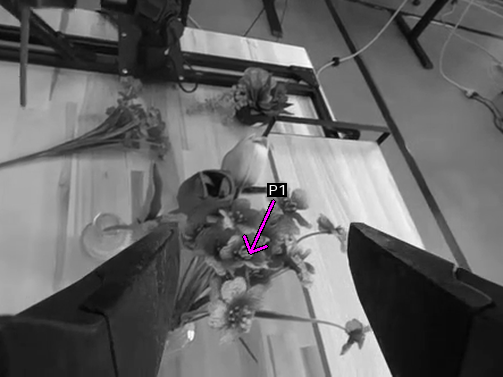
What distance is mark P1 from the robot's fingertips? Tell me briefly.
Looks like 0.119 metres.

